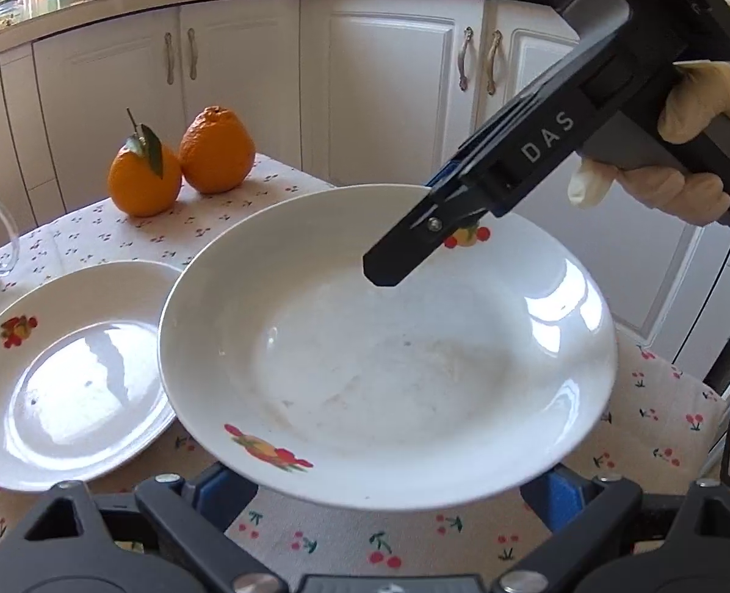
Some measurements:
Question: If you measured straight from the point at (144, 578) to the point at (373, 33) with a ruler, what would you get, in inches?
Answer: 46.9

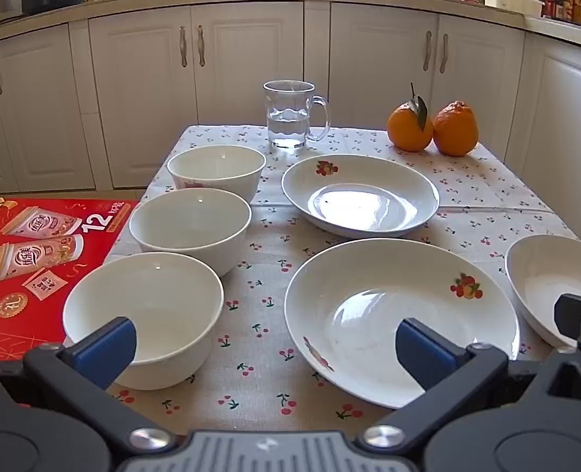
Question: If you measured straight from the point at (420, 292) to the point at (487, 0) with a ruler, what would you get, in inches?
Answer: 56.2

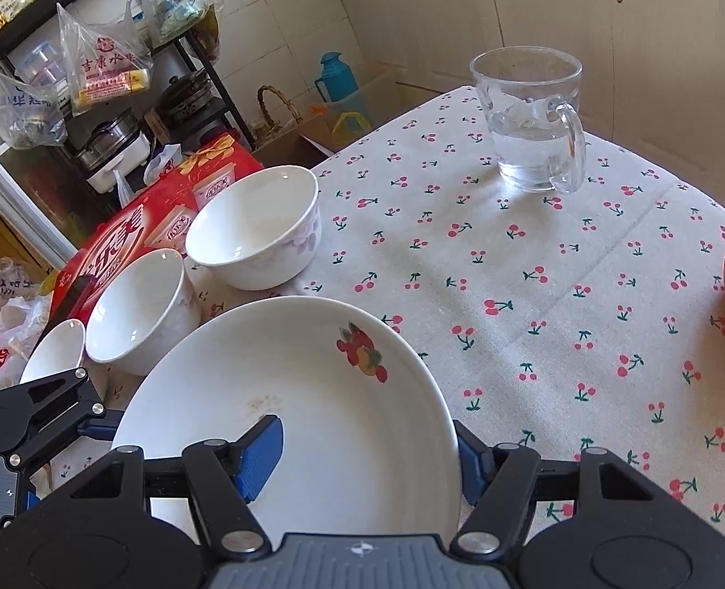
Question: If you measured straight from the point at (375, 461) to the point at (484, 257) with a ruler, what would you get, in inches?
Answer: 6.8

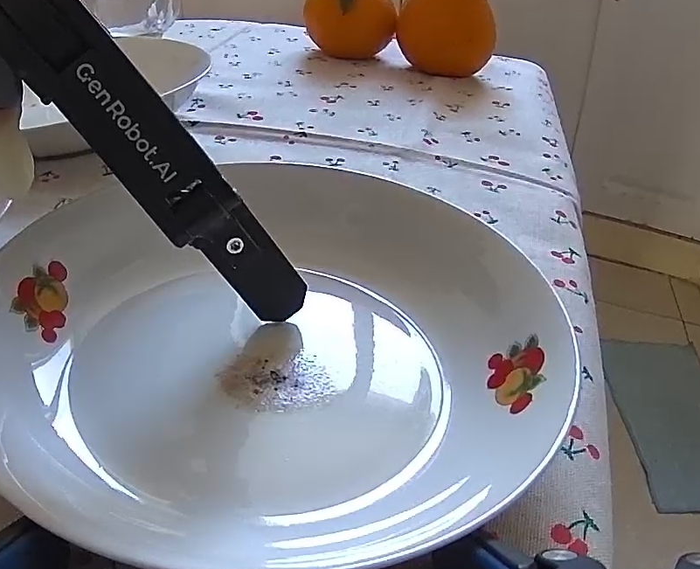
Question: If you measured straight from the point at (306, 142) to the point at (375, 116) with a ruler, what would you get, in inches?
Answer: 2.7

